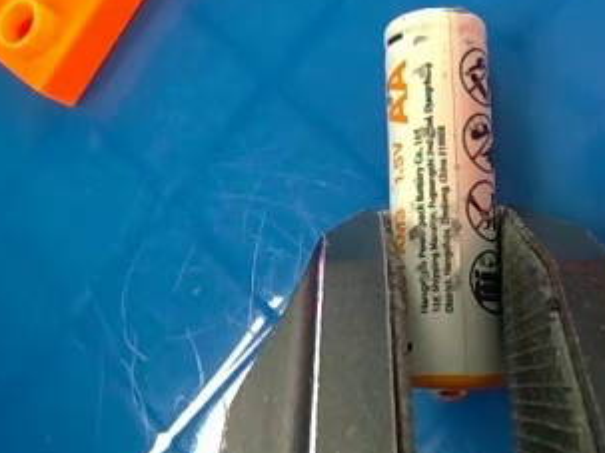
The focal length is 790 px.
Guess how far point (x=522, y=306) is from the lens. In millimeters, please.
Maybe 83mm.
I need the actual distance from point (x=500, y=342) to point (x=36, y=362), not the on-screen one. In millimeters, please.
They're about 80mm apart.
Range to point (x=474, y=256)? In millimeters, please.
The depth is 93mm.
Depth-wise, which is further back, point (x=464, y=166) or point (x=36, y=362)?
I'd go with point (x=36, y=362).
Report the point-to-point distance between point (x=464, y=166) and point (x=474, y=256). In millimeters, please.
My estimate is 11mm.
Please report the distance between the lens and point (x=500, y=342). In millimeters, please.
The depth is 92mm.
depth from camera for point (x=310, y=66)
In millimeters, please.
126mm from the camera.
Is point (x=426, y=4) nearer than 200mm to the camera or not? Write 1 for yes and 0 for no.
1
